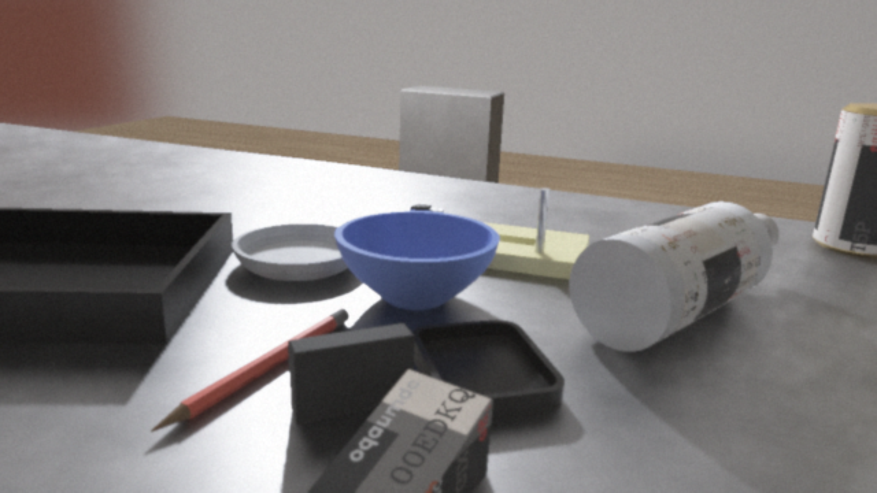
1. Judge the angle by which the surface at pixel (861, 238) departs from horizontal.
90°
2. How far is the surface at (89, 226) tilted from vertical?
0°
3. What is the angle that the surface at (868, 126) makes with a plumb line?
0°
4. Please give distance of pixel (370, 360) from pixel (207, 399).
8 cm
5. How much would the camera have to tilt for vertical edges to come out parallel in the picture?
19°
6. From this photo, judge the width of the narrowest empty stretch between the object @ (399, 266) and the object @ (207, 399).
2 cm
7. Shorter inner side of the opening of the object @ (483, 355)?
6 cm
